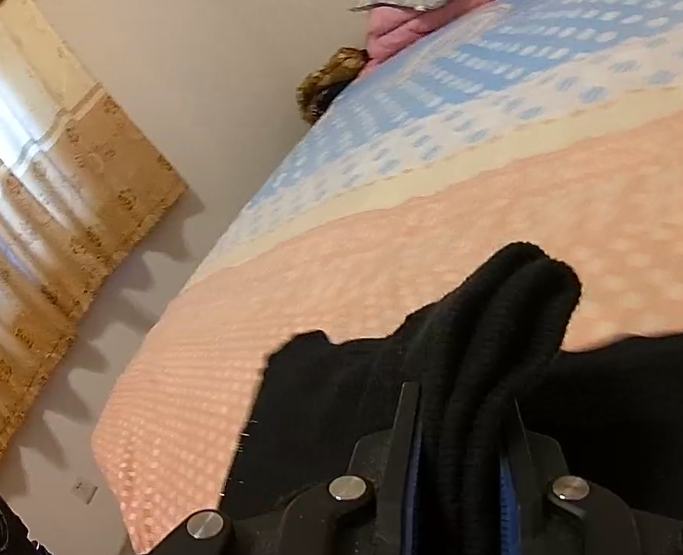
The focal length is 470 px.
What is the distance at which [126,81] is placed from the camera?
5.503 feet

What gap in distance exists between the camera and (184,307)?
2.772ft

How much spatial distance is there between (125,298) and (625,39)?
171.6 centimetres

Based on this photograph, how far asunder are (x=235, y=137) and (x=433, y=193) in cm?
174.2

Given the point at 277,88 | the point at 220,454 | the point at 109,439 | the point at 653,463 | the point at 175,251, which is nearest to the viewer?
the point at 653,463

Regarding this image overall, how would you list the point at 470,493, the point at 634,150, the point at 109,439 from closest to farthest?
the point at 470,493 → the point at 634,150 → the point at 109,439

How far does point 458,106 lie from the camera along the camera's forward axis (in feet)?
1.990

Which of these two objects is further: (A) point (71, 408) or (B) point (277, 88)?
(B) point (277, 88)

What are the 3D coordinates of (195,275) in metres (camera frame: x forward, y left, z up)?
(0.979, 0.319, 0.003)

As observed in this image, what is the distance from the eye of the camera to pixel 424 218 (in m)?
0.430

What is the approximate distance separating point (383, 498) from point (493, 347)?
48mm

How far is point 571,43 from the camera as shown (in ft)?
1.674

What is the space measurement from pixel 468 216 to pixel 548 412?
0.740ft

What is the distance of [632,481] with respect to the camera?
0.425ft

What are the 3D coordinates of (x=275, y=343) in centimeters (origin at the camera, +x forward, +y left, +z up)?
(46.5, 6.7, -6.5)

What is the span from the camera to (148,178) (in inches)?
66.49

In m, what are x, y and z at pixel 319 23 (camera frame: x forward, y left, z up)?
(1.990, 0.160, 1.188)

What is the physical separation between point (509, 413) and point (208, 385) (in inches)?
18.44

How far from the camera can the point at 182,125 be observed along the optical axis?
1842mm

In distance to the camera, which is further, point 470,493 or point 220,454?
point 220,454

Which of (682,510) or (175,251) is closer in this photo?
(682,510)

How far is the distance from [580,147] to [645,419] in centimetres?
26.0

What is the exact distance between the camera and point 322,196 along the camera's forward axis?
70.3cm
